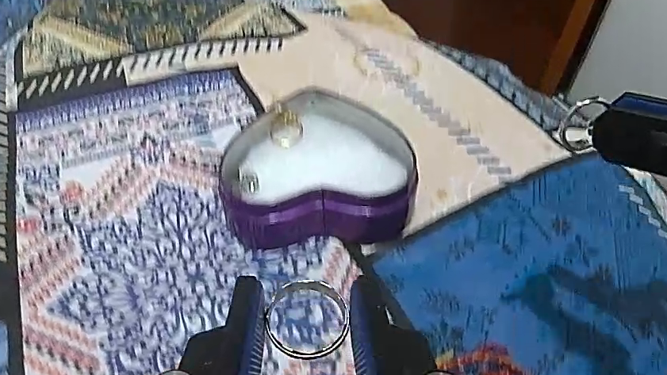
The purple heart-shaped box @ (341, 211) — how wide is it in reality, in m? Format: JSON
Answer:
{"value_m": 0.099}
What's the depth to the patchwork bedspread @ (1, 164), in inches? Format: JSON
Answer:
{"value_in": 10.5}
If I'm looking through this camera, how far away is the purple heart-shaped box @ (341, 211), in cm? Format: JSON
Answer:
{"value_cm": 23.6}
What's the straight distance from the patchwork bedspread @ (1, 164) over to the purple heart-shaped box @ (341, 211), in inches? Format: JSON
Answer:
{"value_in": 8.5}
